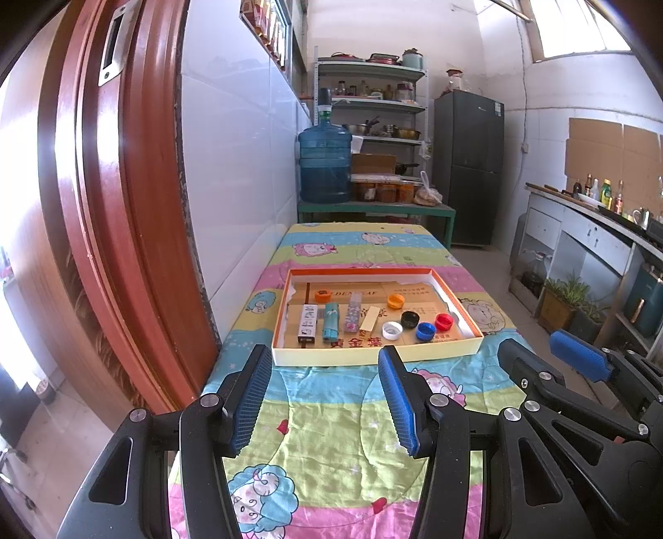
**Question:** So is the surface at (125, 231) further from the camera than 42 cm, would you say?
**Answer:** No

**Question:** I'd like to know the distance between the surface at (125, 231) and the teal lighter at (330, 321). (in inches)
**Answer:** approx 12.1 in

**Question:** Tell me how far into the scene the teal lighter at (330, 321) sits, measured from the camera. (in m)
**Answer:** Roughly 0.392 m.

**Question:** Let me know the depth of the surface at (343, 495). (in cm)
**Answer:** 17.9 cm.

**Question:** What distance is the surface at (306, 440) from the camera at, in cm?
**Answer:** The depth is 23.4 cm.

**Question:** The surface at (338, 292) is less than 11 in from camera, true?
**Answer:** No

